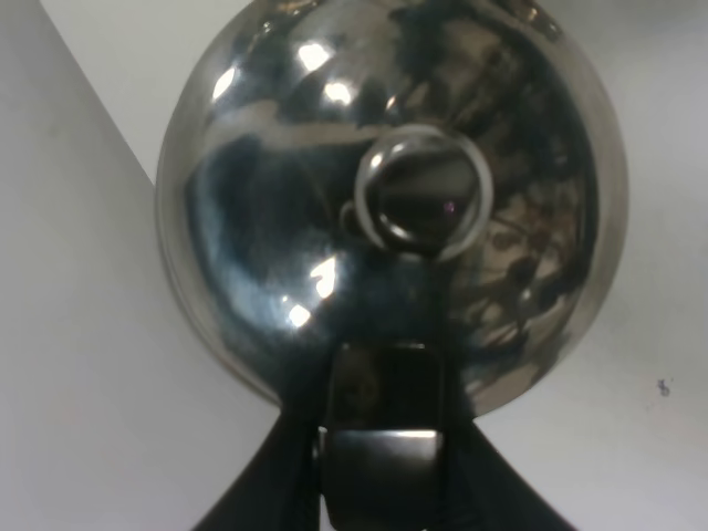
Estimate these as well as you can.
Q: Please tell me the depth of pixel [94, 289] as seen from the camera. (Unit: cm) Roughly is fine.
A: 37 cm
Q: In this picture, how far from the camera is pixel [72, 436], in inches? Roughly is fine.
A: 14 in
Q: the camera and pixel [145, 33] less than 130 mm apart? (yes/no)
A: No
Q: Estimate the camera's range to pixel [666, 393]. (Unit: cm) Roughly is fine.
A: 21 cm
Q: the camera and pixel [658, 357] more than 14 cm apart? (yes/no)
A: Yes
